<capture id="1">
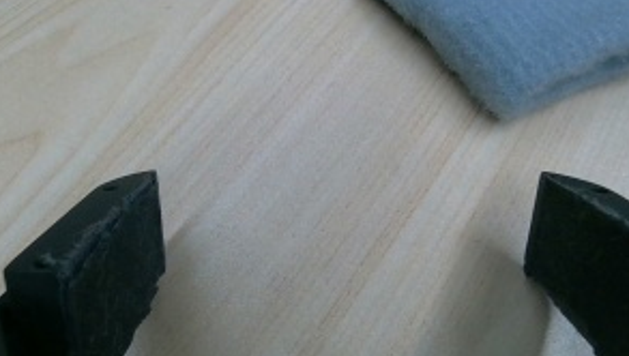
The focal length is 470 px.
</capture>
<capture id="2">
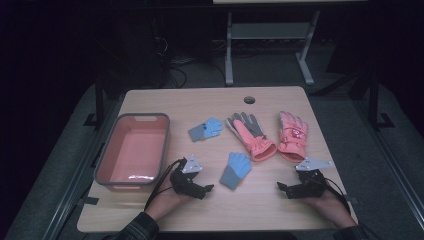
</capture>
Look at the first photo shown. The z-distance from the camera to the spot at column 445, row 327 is 9.8 cm.
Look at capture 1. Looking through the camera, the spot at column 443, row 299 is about 10.0 cm away.
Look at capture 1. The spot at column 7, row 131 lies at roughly 11.6 cm from the camera.
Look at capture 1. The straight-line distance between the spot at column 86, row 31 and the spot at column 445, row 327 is 12.4 cm.
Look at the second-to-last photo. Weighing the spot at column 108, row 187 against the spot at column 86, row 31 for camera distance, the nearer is the spot at column 108, row 187.
